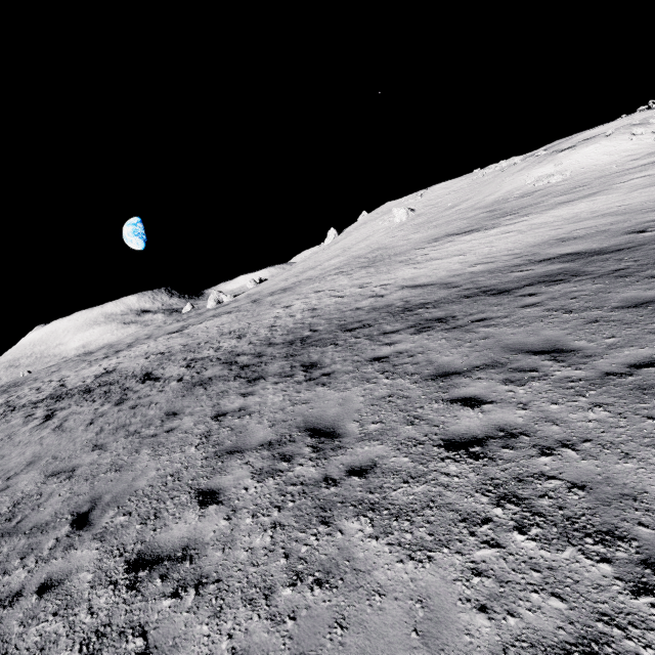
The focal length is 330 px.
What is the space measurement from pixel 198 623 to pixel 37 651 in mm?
1779

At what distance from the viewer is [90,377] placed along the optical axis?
25.3 metres

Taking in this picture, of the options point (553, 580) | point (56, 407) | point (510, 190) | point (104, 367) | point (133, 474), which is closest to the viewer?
point (553, 580)

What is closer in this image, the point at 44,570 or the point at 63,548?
the point at 44,570

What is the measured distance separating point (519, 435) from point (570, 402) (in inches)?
36.1

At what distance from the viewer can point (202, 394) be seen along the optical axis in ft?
33.8

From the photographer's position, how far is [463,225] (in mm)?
29766

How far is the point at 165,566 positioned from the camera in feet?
12.3

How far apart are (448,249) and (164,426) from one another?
2086cm

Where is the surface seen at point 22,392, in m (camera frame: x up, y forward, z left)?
(-6.51, 32.81, 30.61)

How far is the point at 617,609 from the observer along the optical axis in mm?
2098

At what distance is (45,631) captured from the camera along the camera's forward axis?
11.2 ft

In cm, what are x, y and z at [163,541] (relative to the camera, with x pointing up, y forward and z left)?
(-273, 416, 209)

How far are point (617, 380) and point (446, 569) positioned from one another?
3515 millimetres

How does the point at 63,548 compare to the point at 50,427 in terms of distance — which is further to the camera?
the point at 50,427

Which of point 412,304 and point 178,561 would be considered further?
point 412,304

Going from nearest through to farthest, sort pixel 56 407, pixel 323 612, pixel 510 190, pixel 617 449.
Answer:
pixel 323 612
pixel 617 449
pixel 56 407
pixel 510 190

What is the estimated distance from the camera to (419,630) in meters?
2.34

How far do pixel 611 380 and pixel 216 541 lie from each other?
542cm

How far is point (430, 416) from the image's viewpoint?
494 centimetres

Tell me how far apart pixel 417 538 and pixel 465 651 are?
915mm

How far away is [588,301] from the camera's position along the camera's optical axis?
23.8ft

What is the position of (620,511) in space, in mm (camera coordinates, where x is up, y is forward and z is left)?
(-1504, 2682, -2401)
